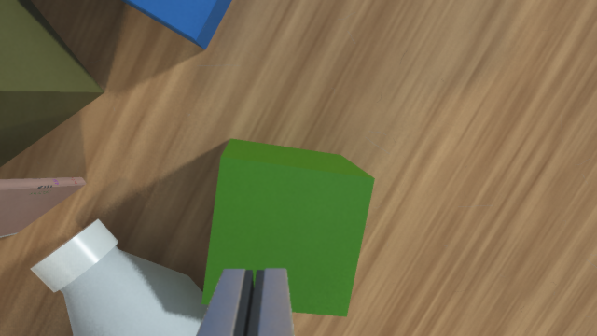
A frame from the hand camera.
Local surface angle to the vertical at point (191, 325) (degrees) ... 30
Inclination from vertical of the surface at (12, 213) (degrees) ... 14
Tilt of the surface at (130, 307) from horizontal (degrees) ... 41
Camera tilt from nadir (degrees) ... 13
